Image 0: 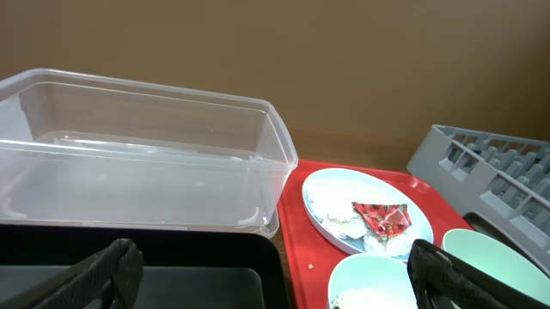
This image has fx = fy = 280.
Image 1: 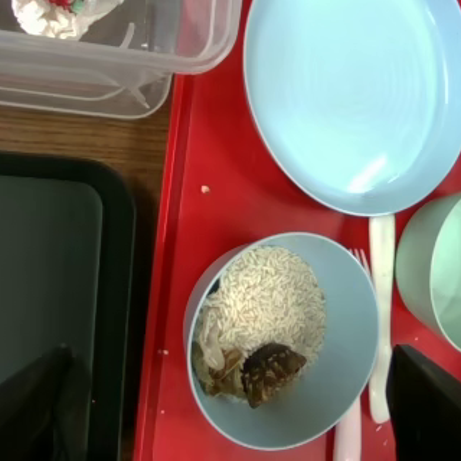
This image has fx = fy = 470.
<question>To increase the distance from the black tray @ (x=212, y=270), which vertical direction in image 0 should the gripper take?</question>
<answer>up</answer>
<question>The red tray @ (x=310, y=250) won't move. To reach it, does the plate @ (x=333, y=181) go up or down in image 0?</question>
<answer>down</answer>
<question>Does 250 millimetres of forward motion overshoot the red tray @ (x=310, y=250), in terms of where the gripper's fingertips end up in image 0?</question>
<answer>yep</answer>
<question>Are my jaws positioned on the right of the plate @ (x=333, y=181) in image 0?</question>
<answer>nope</answer>
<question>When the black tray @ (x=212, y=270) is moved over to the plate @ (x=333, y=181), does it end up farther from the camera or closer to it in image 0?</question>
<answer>farther</answer>
